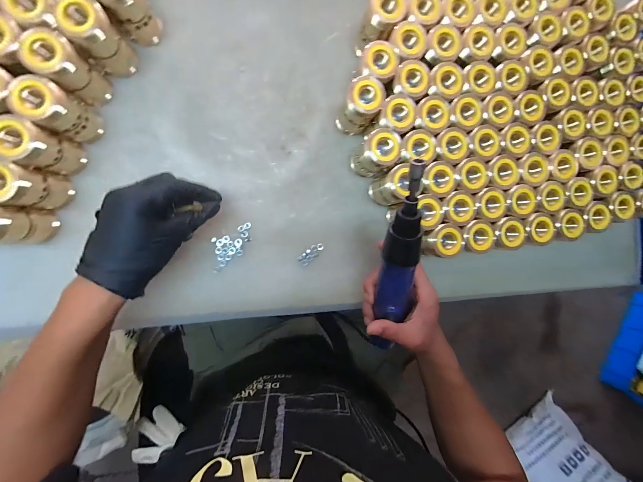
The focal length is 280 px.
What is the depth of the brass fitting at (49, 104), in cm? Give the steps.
Endpoints: (8, 85), (103, 132)
True size: about 11.2 cm
Size in pixels = sqrt((103 - 8)^2 + (132 - 85)^2) = 106 px
Distance from the camera = focal length * true size / size in pixels = 280 * 11.2 / 106 = 29.6 cm
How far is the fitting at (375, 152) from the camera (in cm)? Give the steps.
Endpoints: (392, 130), (363, 176)
True size: about 6.7 cm
Size in pixels = sqrt((392 - 363)^2 + (176 - 130)^2) = 54 px
Distance from the camera = focal length * true size / size in pixels = 280 * 6.7 / 54 = 34.7 cm
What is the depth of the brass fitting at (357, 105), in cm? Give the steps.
Endpoints: (373, 77), (350, 135)
True size: about 7.5 cm
Size in pixels = sqrt((373 - 350)^2 + (135 - 77)^2) = 62 px
Distance from the camera = focal length * true size / size in pixels = 280 * 7.5 / 62 = 33.9 cm
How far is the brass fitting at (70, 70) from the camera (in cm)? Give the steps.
Endpoints: (19, 38), (112, 88)
True size: about 11.0 cm
Size in pixels = sqrt((112 - 19)^2 + (88 - 38)^2) = 106 px
Distance from the camera = focal length * true size / size in pixels = 280 * 11.0 / 106 = 29.1 cm
